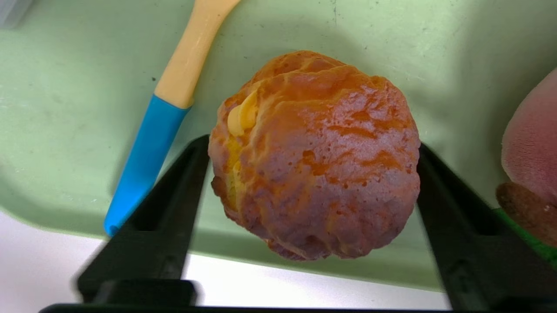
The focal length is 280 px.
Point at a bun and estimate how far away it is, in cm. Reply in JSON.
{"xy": [317, 165], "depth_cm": 6.6}
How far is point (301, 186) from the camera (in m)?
0.067
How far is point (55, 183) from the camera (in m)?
0.147
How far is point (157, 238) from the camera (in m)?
0.073
